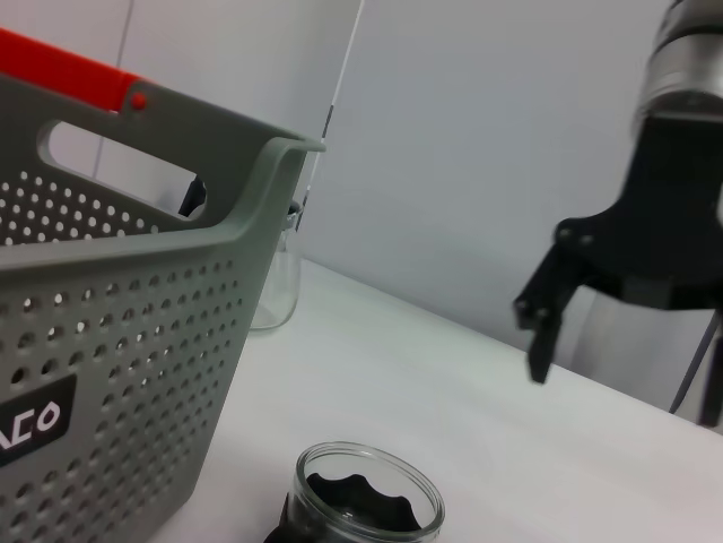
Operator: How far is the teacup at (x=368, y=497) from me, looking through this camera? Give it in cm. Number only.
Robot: 35.7
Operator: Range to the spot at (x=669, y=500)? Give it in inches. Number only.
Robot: 21.2
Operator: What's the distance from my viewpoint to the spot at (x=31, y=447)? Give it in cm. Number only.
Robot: 20.0
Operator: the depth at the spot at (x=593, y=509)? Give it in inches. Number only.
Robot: 19.0
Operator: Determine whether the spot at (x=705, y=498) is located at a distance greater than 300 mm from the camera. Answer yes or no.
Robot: Yes.
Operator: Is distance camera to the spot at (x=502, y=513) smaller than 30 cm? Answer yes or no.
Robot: No.
